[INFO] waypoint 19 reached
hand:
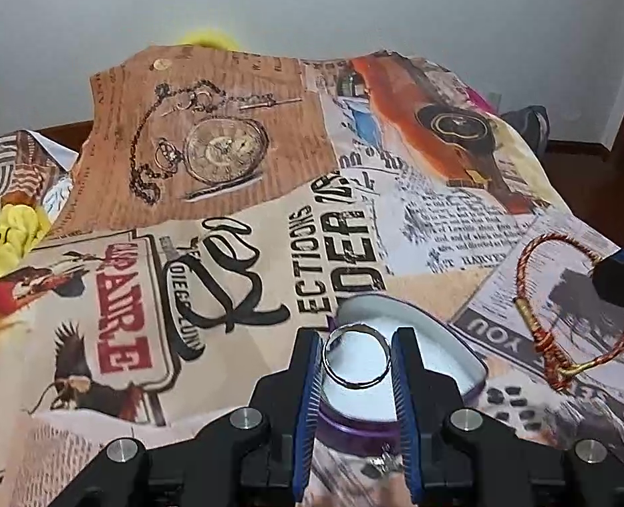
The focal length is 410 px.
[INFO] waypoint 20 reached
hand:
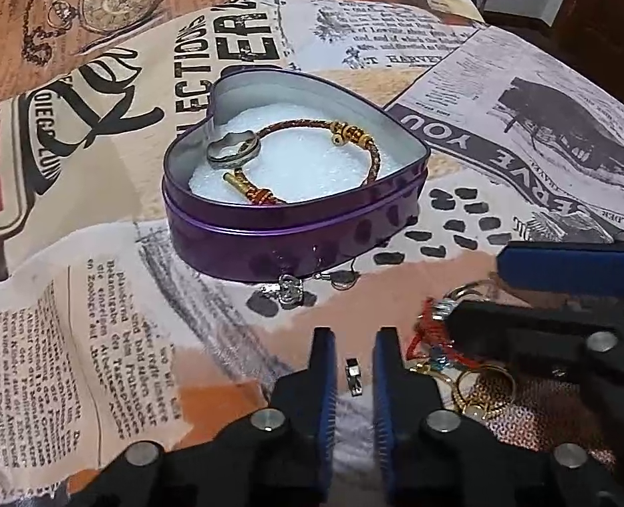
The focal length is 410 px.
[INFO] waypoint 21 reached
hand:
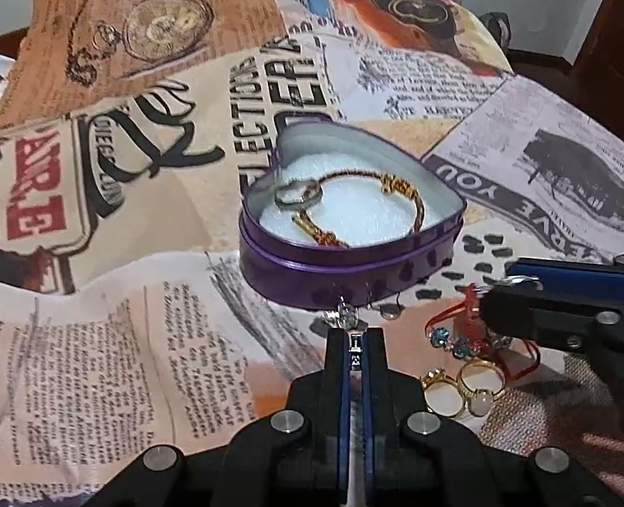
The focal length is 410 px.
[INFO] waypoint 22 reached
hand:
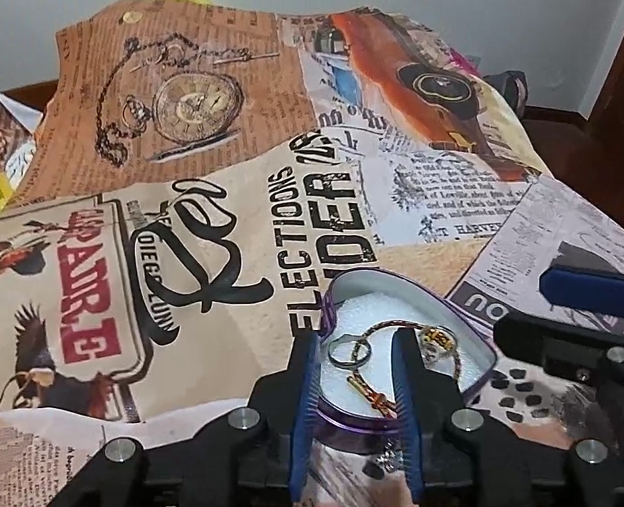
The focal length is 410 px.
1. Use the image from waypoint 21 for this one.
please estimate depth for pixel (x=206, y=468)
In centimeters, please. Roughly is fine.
about 7 centimetres
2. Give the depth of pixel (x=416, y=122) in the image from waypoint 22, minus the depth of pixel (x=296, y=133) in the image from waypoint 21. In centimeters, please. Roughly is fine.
40 centimetres
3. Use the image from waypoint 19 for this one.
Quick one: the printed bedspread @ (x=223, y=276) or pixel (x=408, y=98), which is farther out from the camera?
pixel (x=408, y=98)
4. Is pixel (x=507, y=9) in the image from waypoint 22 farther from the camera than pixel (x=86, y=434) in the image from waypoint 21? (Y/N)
Y
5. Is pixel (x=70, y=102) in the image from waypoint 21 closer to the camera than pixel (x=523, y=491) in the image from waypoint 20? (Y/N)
N
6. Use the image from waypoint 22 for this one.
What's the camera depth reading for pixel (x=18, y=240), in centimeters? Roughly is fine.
about 30 centimetres
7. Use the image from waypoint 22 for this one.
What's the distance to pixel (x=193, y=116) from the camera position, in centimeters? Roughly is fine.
about 53 centimetres
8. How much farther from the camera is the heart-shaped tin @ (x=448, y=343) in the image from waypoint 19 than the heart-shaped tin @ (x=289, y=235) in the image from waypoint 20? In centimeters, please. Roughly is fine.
10 centimetres
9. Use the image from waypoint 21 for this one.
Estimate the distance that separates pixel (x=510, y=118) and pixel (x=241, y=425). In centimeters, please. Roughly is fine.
about 31 centimetres
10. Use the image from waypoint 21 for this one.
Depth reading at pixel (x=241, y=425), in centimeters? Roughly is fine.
about 13 centimetres
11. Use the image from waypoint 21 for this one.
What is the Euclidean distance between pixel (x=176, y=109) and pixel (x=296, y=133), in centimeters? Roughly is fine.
about 15 centimetres
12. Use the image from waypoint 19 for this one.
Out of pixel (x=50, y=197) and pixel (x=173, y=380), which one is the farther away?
pixel (x=50, y=197)
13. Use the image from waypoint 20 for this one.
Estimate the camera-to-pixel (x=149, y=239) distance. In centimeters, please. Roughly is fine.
about 15 centimetres
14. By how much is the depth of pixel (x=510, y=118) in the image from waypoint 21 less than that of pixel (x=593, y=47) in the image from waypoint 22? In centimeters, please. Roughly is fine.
127 centimetres
